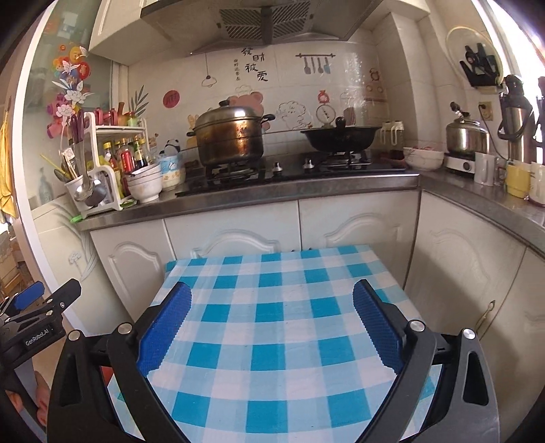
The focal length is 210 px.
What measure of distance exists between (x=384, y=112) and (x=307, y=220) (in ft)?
2.84

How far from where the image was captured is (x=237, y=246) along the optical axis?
617mm

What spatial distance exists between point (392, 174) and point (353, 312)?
1.293 feet

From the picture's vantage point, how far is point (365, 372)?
240mm

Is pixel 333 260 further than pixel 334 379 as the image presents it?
Yes

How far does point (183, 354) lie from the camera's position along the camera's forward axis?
0.30 metres

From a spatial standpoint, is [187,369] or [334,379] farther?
[187,369]

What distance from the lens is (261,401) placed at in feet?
0.72

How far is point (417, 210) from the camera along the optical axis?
1.904ft

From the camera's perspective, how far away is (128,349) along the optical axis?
5.5 cm

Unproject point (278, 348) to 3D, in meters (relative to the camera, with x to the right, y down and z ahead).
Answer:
(0.008, 0.208, 0.310)

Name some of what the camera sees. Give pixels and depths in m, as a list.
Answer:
- black wok [341,136]: 0.635 m
- large browned steel pot [232,136]: 0.647 m

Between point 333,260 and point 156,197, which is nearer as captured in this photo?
point 333,260

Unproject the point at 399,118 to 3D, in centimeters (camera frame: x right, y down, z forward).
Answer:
(63.5, -53.9, 81.9)

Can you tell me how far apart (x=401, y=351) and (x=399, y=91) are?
113.6cm

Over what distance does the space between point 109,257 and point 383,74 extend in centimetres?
158.6

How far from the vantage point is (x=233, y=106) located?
2.078 ft

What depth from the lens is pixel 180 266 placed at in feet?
1.93
